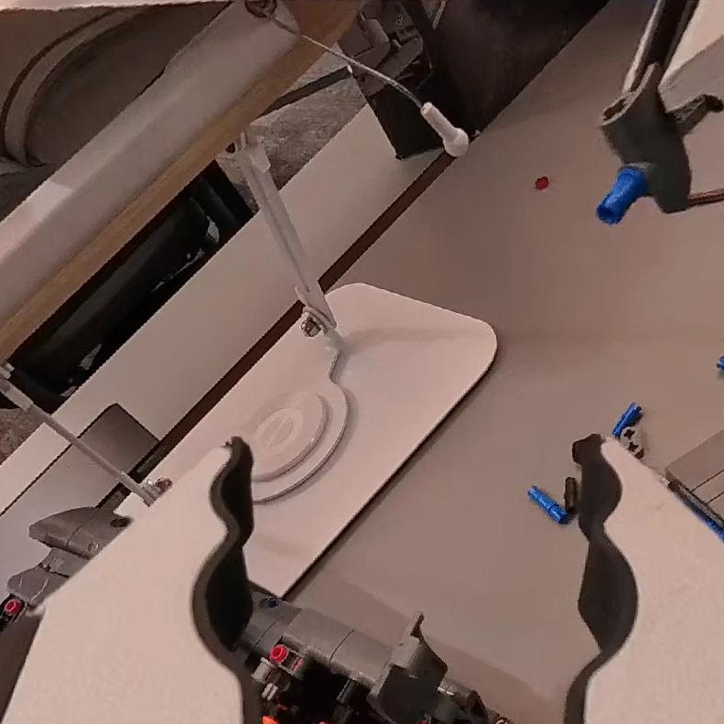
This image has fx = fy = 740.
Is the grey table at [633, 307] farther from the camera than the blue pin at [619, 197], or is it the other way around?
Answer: the grey table
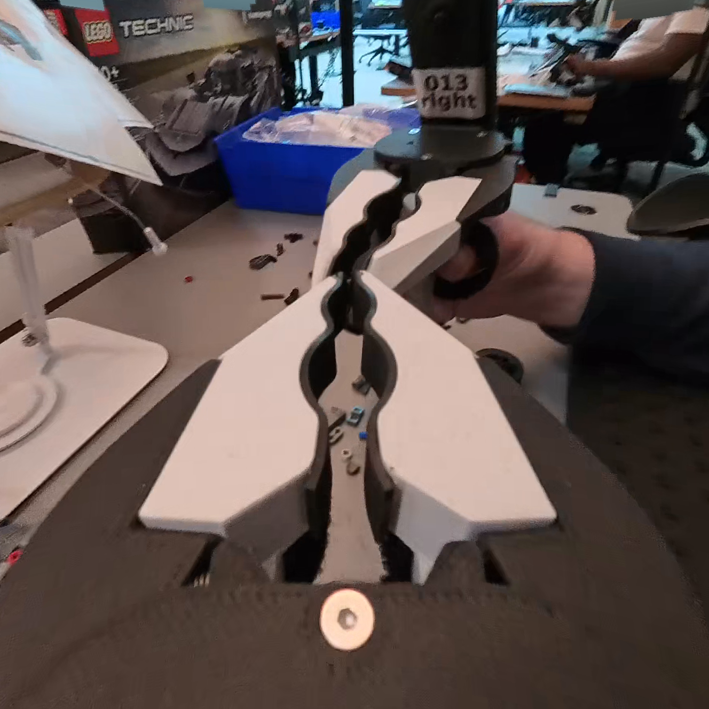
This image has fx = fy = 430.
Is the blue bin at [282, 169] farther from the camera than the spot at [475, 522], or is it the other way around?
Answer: the blue bin at [282, 169]
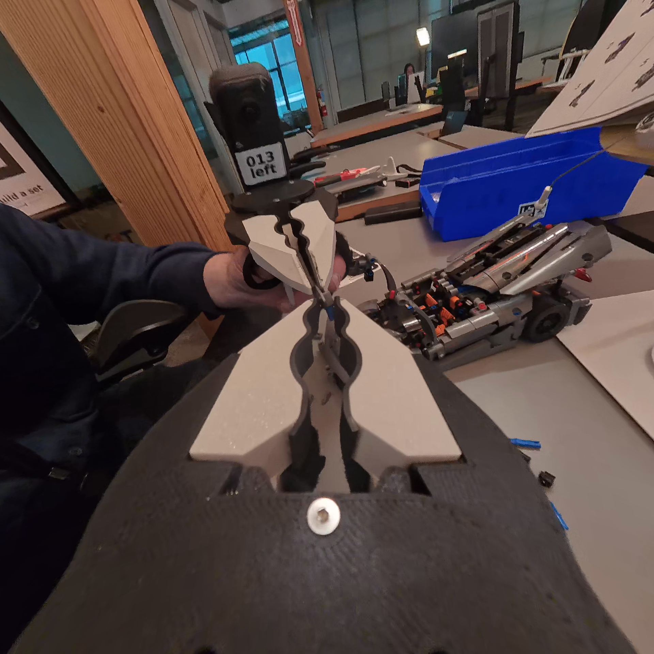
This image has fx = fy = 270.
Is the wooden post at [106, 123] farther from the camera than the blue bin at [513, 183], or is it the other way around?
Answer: the wooden post
